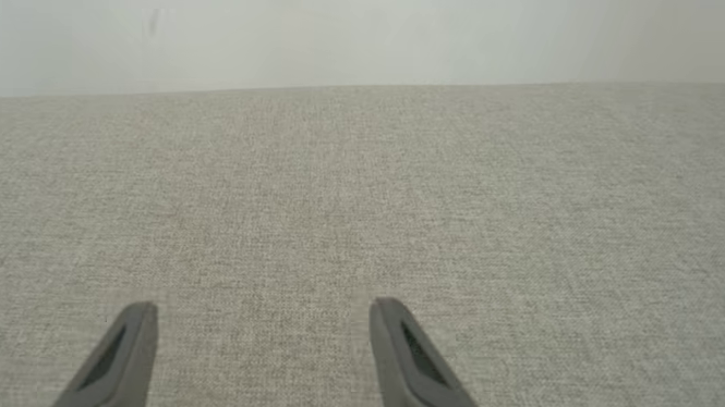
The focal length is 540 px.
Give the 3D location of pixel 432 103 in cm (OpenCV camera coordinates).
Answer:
(3.5, -5.0, 29.5)

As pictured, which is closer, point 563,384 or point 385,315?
point 385,315

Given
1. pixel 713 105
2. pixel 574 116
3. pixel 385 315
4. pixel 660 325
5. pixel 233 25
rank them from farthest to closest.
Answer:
pixel 233 25, pixel 713 105, pixel 574 116, pixel 660 325, pixel 385 315

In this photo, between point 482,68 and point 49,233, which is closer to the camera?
point 49,233

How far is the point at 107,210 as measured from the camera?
0.626 ft

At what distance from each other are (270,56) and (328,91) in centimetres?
18.2

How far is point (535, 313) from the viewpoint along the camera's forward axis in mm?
160

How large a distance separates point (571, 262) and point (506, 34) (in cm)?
33.2

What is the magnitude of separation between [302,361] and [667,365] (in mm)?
98

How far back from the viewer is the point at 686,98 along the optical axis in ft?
1.060

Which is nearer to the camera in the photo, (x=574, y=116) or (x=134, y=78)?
(x=574, y=116)

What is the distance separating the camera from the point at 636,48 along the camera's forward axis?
0.487 metres

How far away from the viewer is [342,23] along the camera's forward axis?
0.459m

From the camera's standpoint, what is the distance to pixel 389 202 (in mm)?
204

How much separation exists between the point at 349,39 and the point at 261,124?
0.228 m

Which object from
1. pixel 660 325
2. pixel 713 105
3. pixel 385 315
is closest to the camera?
pixel 385 315

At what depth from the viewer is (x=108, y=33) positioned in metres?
0.446

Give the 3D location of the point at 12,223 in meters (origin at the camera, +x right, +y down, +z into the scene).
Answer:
(-0.128, 0.006, 0.181)

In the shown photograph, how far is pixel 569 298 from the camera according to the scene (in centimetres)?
16.7

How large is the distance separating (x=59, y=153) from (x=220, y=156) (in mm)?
75

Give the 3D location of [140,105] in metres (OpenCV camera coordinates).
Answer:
(-0.117, -0.053, 0.281)

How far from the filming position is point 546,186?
0.222 metres

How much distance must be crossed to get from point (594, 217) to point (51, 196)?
20.5cm
